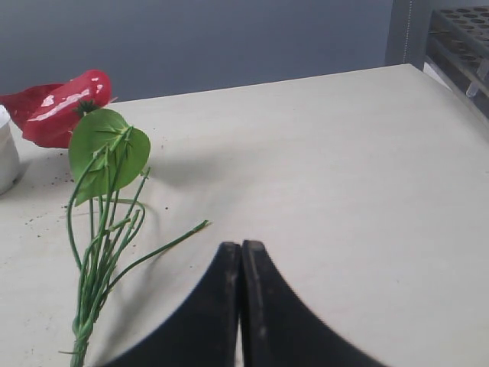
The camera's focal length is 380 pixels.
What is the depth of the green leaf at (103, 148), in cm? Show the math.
Physical size ≈ 8.1 cm
Edges: (90, 113), (118, 189)
Size in the image = √((118 − 90)² + (189 − 113)²) = 81 px
Depth = focal length × physical size ÷ size in the image = 380 × 8.1 ÷ 81 = 38.0 cm
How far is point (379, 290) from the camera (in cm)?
31.2
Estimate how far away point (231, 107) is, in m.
0.62
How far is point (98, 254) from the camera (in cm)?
31.0
